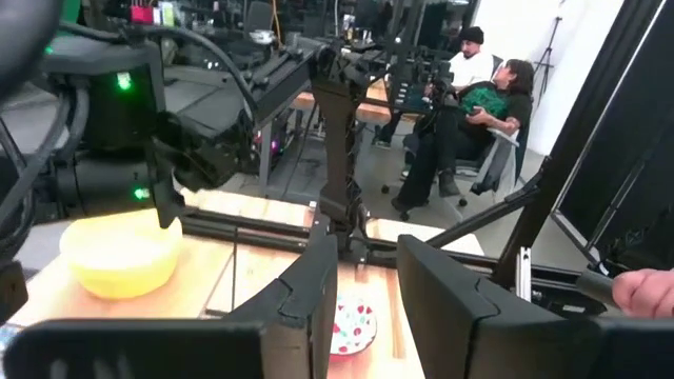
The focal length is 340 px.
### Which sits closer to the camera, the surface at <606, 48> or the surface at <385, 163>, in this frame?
The surface at <606, 48>

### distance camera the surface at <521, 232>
666 millimetres

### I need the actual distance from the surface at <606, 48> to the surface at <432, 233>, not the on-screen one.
504 millimetres

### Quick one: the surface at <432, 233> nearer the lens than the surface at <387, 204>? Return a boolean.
True

